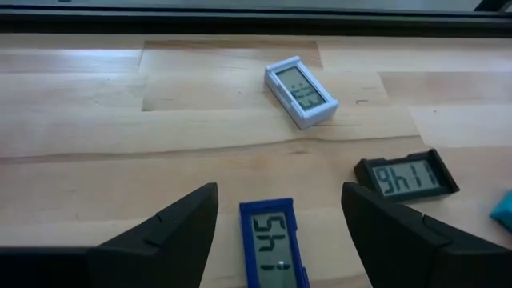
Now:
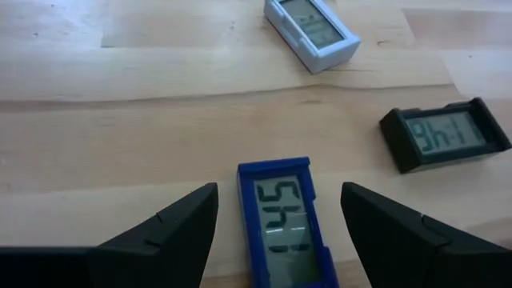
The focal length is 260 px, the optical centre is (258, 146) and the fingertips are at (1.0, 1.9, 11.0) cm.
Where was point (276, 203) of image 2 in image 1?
[267, 232]
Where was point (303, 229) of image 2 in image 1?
[286, 252]
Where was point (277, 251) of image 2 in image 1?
[266, 269]
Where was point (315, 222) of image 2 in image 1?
[296, 247]
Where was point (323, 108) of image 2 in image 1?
[308, 157]
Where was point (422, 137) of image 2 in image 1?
[386, 181]
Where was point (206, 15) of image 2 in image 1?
[219, 83]
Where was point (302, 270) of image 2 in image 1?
[285, 284]
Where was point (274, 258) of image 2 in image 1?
[263, 274]
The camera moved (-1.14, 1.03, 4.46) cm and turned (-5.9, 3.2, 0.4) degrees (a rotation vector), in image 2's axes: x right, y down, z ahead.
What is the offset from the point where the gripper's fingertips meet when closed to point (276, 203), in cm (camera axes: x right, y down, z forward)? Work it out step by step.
In image 1: (267, 232)
Lens distortion: small
With the camera's turn undone = (267, 232) rotated by (5.9, -3.2, -0.4) degrees = (253, 203)
Shift in x = 253 - 276 = -23 px
Pixels from centre = 253 - 258 = -5 px
Depth = (focal length × move right - pixels from centre × move ahead) / shift = (260 × (-1.14) - (-5) × 4.46) / (-23) = (-296.4 - (-22.3)) / (-23) = -274.1 / (-23) = 11.9 cm
Right of the camera = (x - centre x) × depth / focal length = (276 - 258) × 11.9 / 260 = 0.8 cm
Down from the camera = (y - centre y) × depth / focal length = (203 - 146) × 11.9 / 260 = 2.6 cm
From the fingertips = (right, down, depth) - fingertips = (0.8, 2.6, 11.9) - (1.0, 1.9, 11.0) = (-0.2, 0.7, 0.9) cm
If I closed now, would that point be between the fingertips? maybe
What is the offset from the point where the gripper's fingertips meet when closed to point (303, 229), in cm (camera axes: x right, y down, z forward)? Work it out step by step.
In image 1: (286, 252)
Lens distortion: small
With the camera's turn undone = (286, 252) rotated by (5.9, -3.2, -0.4) degrees = (271, 221)
Shift in x = 271 - 303 = -32 px
Pixels from centre = 271 - 258 = 13 px
Depth = (focal length × move right - pixels from centre × move ahead) / shift = (260 × (-1.14) - 13 × 4.46) / (-32) = (-296.4 - 57.98) / (-32) = -354.38 / (-32) = 11.1 cm
Right of the camera = (x - centre x) × depth / focal length = (303 - 258) × 11.1 / 260 = 1.9 cm
Down from the camera = (y - centre y) × depth / focal length = (229 - 146) × 11.1 / 260 = 3.5 cm
From the fingertips = (right, down, depth) - fingertips = (1.9, 3.5, 11.1) - (1.0, 1.9, 11.0) = (0.9, 1.6, 0.1) cm
If I closed now, would that point be between the fingertips? maybe
